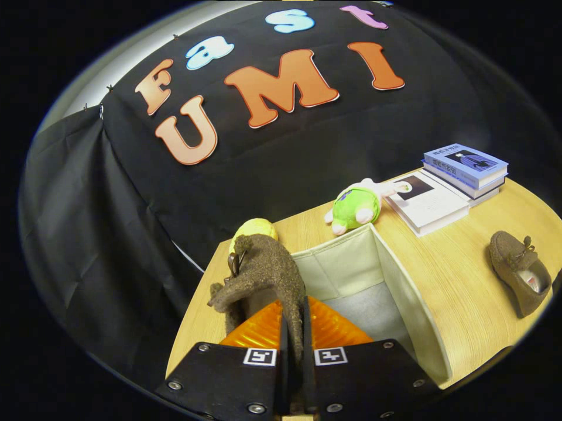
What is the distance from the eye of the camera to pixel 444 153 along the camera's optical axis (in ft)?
1.38

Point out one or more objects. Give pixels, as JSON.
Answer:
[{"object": "brown shoe", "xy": [513, 269]}]

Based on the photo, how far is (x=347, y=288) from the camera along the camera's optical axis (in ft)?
1.02

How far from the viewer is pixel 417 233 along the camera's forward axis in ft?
1.20

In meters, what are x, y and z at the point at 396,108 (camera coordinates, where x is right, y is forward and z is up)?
(0.440, 0.554, 0.475)

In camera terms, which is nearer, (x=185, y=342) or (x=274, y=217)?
(x=185, y=342)

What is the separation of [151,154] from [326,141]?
809 mm

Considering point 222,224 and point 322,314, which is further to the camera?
point 222,224

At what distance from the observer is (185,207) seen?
88.3 centimetres

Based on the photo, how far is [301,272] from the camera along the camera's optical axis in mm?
295

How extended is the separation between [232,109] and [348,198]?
578 mm

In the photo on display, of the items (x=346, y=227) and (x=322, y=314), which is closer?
(x=322, y=314)

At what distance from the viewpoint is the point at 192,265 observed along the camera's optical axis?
3.454 feet

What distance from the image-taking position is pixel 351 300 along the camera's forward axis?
0.31m

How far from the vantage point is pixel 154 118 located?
652 millimetres

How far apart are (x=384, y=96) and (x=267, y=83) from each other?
0.45 m

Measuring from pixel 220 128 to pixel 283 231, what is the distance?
1.716 ft

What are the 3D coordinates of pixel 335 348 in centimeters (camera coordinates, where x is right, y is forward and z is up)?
(2.3, 6.0, -6.9)
